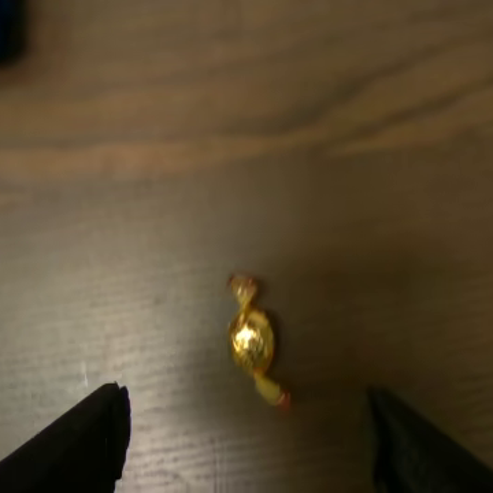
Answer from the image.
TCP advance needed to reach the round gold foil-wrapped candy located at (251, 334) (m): 0.074
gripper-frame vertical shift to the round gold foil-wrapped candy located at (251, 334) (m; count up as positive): -0.044
